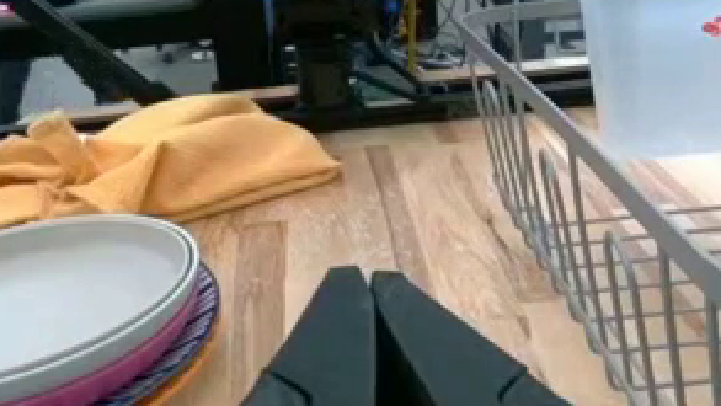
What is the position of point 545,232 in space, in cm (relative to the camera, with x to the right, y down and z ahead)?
(11.1, 1.7, 49.5)

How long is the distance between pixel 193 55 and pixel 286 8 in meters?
0.517

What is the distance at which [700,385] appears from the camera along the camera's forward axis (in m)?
0.372

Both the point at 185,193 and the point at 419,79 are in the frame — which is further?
the point at 419,79

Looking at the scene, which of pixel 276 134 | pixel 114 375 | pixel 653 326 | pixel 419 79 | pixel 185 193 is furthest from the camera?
pixel 419 79

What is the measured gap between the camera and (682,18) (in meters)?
0.503

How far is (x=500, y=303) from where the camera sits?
449 mm

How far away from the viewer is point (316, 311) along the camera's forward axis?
9.2 centimetres

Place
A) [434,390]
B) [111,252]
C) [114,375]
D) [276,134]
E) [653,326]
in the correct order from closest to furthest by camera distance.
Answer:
[434,390] < [114,375] < [653,326] < [111,252] < [276,134]

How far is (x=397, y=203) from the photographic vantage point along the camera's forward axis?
58.5 centimetres

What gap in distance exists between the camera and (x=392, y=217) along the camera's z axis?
1.850 ft

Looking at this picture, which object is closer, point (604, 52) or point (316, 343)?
point (316, 343)

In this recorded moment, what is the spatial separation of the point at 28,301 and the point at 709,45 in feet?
1.456

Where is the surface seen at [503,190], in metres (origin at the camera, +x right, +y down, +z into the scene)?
(0.099, -0.009, 0.570)

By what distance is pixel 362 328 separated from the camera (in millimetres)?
86

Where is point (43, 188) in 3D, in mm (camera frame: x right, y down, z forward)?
(-266, -12, 653)

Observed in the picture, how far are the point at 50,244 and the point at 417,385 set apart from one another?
47.7 centimetres

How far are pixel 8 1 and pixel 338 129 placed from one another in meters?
0.349

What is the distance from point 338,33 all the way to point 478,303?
37.4cm

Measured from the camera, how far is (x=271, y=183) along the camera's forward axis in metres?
0.620

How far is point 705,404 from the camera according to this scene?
36.0 cm

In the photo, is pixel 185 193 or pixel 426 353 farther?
pixel 185 193
